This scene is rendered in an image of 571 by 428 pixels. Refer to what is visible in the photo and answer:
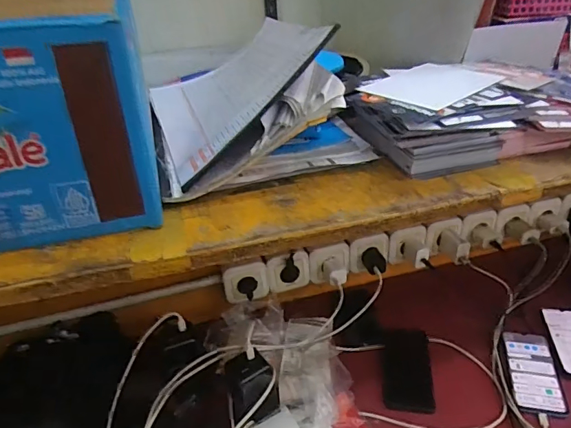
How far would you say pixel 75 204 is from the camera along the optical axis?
37.9cm

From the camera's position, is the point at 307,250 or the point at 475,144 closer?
the point at 475,144

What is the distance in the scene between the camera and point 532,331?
0.834m

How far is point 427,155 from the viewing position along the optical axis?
1.609 ft

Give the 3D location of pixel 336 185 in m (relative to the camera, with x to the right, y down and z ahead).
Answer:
(0.053, -0.029, 0.473)

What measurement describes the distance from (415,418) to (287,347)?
0.727 feet

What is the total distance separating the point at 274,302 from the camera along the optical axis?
0.742 metres

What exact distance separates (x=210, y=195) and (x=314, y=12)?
0.384 metres

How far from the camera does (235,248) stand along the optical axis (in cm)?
39.0

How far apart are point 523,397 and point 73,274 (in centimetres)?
69.4

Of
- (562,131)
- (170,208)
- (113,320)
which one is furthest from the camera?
(113,320)

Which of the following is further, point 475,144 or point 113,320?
point 113,320

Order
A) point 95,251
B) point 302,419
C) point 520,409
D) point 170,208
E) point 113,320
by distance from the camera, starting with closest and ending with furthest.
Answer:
point 95,251, point 170,208, point 302,419, point 520,409, point 113,320

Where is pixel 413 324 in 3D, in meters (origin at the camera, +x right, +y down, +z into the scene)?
(0.242, 0.209, 0.867)

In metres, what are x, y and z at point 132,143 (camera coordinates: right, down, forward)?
(-0.121, -0.056, 0.363)

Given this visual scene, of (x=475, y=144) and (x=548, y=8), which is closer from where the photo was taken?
(x=475, y=144)

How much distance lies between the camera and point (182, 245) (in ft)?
1.273

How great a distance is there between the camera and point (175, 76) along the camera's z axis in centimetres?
71.0

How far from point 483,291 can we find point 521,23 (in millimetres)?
483

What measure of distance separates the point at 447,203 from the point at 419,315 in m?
0.489

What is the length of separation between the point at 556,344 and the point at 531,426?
197 mm

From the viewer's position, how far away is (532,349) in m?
0.800

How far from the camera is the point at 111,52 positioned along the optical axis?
33.1 centimetres
